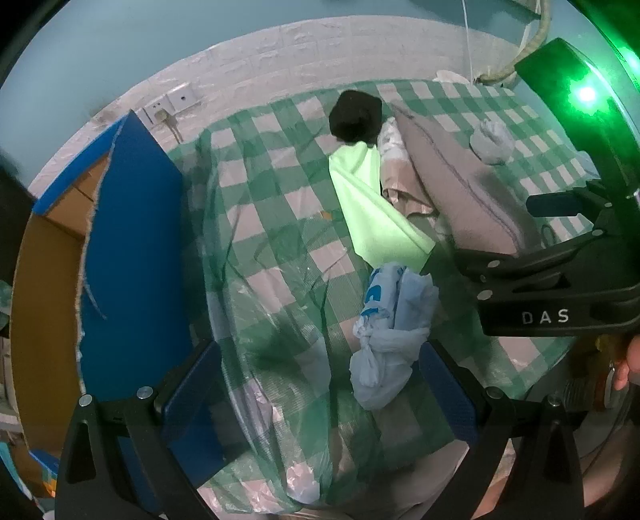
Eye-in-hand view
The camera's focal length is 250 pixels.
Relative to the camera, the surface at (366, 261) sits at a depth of 198 mm.
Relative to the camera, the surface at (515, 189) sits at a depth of 225 mm.
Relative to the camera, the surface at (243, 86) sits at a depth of 562 mm.
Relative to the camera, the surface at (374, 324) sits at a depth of 136 mm.
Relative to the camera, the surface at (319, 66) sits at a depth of 564 mm.
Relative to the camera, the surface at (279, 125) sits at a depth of 259 mm.
